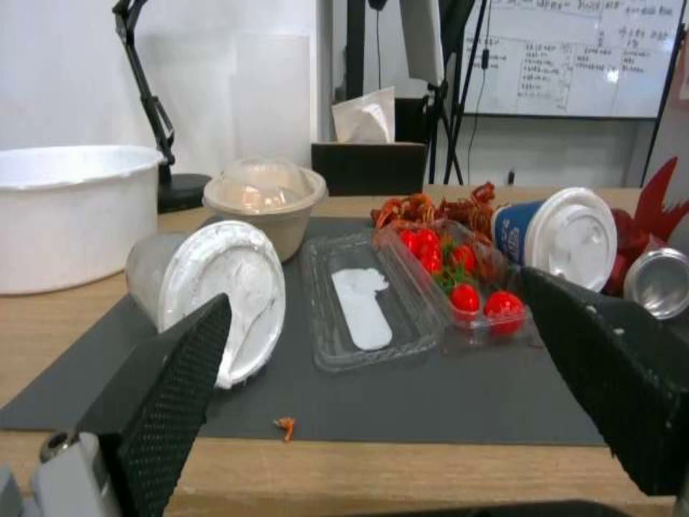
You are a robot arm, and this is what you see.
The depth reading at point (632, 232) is 14 inches.
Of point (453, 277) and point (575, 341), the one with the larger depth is point (453, 277).
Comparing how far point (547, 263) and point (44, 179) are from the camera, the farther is point (44, 179).
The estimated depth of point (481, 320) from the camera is 11 inches.
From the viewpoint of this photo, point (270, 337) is 10 inches away.
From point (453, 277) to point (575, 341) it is 10 inches.
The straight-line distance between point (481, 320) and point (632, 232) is 9 inches.
